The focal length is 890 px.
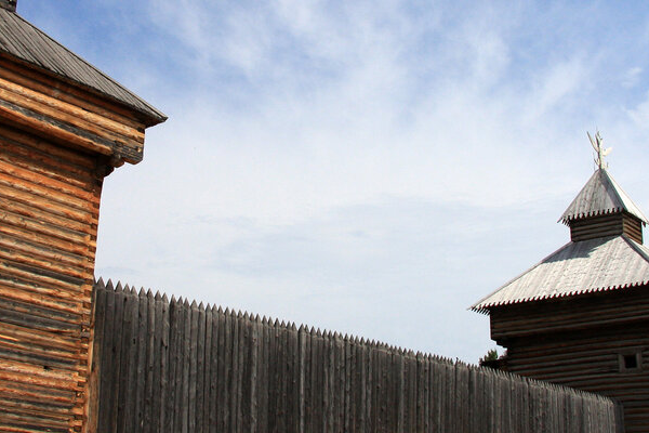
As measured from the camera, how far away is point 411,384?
1849 cm

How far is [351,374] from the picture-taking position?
1694 centimetres

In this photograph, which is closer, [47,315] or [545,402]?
[47,315]

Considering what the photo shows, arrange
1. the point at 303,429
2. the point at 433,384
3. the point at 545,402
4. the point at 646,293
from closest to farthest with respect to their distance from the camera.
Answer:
the point at 303,429 → the point at 433,384 → the point at 545,402 → the point at 646,293

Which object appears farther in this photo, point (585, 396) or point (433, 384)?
point (585, 396)

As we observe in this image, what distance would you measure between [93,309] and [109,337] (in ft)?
1.59

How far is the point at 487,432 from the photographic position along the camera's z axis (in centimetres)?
2082

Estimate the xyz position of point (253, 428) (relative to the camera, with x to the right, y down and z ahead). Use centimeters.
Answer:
(-118, 346, 1481)

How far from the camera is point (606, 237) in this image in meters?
31.7

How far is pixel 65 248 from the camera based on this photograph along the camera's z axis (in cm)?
1316

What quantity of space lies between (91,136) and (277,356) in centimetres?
496

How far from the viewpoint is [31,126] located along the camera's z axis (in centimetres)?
1278

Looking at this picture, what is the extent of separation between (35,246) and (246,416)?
14.8ft

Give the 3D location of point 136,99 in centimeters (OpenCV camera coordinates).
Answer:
(-313, -195, 1455)

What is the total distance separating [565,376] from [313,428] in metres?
15.6

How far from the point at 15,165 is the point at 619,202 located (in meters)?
24.0

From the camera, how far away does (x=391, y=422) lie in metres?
17.7

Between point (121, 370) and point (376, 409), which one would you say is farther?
point (376, 409)

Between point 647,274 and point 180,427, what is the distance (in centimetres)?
1867

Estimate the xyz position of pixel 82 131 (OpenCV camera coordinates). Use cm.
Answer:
(-372, -131, 1345)

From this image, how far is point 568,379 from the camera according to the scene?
29.2 m

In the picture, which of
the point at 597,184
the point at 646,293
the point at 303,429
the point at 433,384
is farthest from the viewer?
the point at 597,184

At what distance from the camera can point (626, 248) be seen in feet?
99.3
